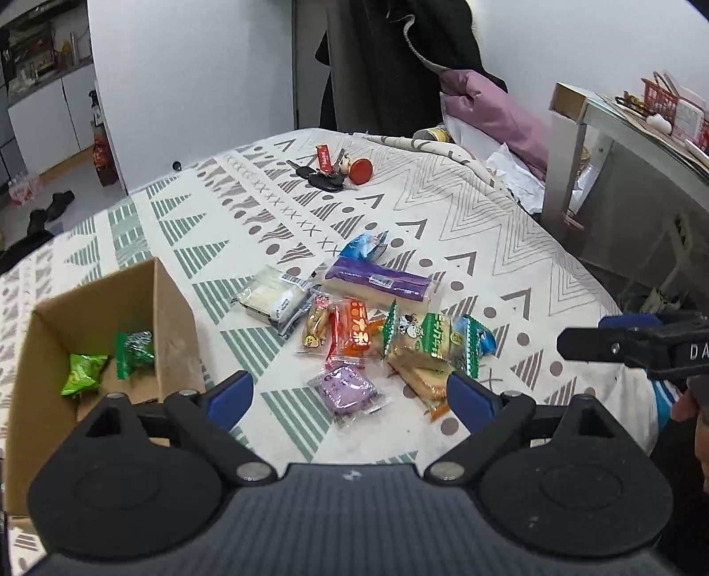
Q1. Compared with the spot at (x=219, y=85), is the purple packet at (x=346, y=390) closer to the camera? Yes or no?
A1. yes

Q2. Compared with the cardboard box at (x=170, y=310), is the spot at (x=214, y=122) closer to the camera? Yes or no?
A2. no

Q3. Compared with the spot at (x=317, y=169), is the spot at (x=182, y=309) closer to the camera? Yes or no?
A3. yes

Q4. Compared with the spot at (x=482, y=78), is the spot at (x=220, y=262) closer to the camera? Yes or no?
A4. yes

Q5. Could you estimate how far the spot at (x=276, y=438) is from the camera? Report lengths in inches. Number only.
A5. 9.6

